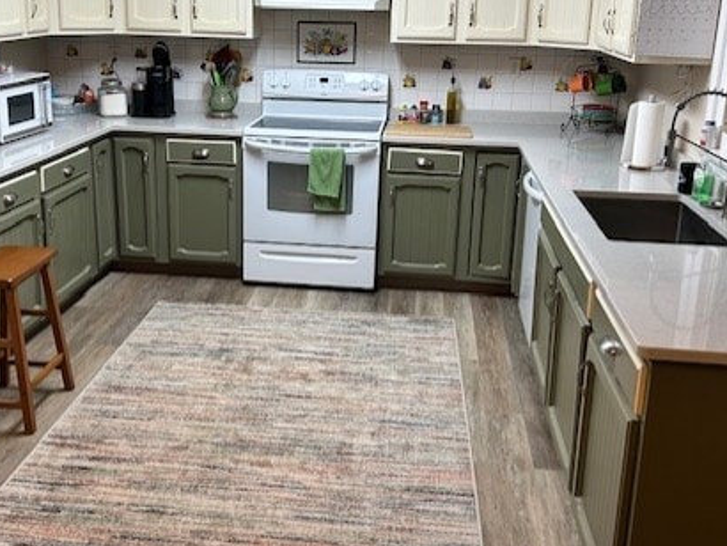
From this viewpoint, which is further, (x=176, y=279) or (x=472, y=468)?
(x=176, y=279)

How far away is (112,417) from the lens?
3.12 metres

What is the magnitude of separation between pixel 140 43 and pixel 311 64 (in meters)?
1.05

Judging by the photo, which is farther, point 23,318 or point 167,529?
point 23,318

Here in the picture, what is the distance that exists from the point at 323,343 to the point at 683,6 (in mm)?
2109

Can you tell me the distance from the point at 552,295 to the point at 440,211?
1394mm

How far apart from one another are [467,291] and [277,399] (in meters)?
1.61

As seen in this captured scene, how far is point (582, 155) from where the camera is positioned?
3901 millimetres

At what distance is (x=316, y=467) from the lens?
288 cm

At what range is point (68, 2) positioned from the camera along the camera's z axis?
14.0 feet

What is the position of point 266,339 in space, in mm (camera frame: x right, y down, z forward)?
(-458, 313, 3881)

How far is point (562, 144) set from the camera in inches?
164

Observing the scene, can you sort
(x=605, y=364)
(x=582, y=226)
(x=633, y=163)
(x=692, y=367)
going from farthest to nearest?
(x=633, y=163)
(x=582, y=226)
(x=605, y=364)
(x=692, y=367)

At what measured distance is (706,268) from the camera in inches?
91.8

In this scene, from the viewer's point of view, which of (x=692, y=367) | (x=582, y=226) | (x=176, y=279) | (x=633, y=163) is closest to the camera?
(x=692, y=367)

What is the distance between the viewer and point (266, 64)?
15.8 feet

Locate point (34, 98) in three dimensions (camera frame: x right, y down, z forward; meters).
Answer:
(-1.64, -0.87, 3.96)

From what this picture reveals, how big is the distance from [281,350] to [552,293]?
1.31 metres

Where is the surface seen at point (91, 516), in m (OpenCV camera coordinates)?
(-0.84, 0.75, 2.54)

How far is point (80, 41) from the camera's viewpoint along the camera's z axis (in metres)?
4.83

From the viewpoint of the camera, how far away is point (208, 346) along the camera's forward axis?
3779 millimetres

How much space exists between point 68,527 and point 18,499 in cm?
24

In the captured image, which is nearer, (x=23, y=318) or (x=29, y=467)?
(x=29, y=467)
